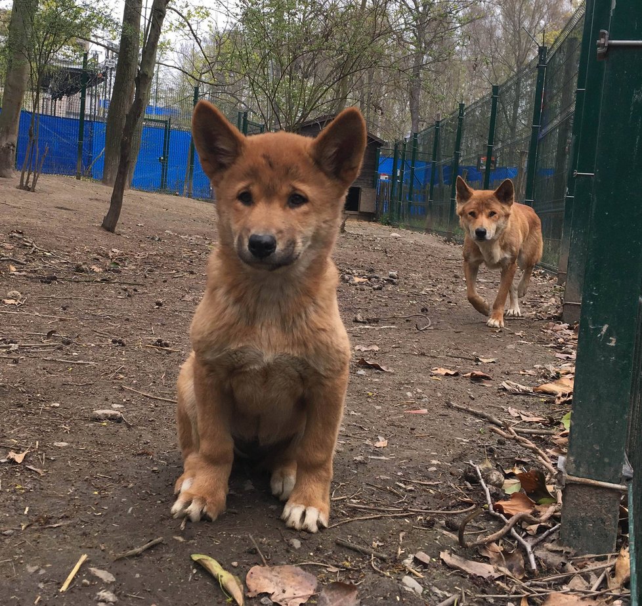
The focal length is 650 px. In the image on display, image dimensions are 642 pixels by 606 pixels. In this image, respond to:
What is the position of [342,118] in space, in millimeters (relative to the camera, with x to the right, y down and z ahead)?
(93, -808, 2857)

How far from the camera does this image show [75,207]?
1219cm

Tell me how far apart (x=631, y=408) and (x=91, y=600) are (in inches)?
83.7

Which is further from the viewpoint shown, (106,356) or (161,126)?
(161,126)

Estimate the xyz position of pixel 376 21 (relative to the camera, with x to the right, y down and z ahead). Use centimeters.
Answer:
(110, -559, 1298)

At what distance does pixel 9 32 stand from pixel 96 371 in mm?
13216

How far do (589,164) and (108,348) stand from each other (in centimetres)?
518

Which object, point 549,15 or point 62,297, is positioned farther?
point 549,15

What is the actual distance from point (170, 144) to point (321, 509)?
25.1 m

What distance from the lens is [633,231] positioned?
91.4 inches

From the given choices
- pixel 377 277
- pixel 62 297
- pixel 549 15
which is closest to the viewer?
pixel 62 297

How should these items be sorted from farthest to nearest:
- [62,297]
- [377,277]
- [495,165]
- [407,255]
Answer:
[495,165], [407,255], [377,277], [62,297]

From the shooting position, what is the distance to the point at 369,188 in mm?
28016

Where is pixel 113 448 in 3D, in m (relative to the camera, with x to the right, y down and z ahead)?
(-1.04, 0.73, 3.28)

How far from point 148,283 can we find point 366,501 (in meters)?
5.32

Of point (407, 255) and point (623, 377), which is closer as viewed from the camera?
point (623, 377)

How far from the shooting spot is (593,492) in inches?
97.3

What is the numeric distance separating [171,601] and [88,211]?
11.0m

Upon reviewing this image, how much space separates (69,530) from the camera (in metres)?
2.46

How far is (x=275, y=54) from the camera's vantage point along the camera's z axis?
12.2 meters

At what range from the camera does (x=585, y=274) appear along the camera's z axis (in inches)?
94.4

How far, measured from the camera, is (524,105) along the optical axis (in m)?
14.2

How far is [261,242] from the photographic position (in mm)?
2559
